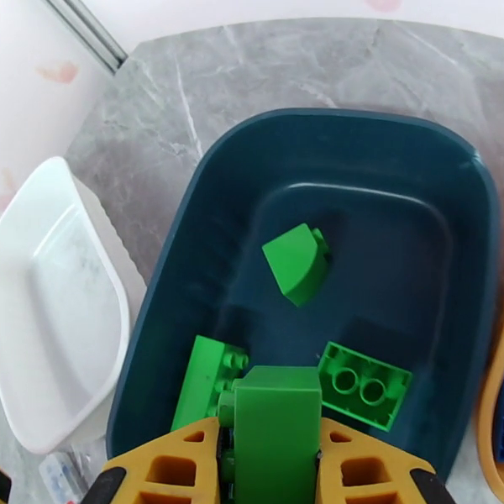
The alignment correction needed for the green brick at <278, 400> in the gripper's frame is 1 mm right and 26 mm up.
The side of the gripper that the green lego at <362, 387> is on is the right.
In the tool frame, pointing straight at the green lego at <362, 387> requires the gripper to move down.
